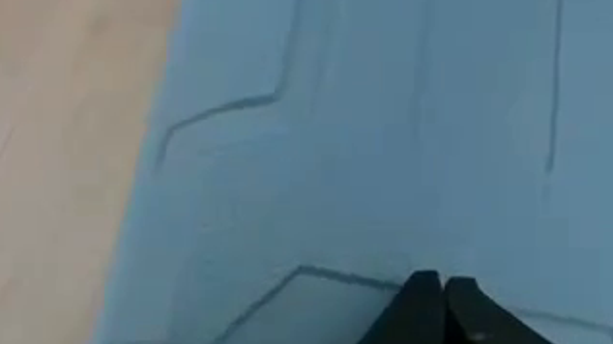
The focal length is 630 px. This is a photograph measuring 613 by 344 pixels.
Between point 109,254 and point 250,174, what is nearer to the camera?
point 250,174

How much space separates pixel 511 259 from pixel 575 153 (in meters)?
0.029

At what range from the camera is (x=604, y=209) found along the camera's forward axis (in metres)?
0.127

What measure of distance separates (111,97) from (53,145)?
19mm

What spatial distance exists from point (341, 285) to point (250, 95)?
0.130 ft

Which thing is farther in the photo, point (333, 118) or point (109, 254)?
point (109, 254)

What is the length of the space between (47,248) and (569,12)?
5.26 inches

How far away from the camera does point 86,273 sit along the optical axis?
0.154 metres

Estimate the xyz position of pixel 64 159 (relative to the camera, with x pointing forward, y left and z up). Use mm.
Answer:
(162, 58, 3)

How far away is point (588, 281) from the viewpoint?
4.77 inches

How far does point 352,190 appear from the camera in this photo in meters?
0.120

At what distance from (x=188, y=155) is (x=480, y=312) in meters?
0.060

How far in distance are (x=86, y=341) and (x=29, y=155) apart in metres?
0.047

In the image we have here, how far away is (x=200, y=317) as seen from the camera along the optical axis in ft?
0.356

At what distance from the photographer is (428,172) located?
123mm

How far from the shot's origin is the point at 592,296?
0.120 meters

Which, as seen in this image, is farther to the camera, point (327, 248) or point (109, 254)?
point (109, 254)

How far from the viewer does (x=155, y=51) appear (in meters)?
0.177

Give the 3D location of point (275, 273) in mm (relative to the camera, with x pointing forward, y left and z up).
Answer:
(112, 5, -18)

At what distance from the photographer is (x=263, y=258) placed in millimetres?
113

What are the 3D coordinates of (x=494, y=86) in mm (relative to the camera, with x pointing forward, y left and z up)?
(132, -41, 19)
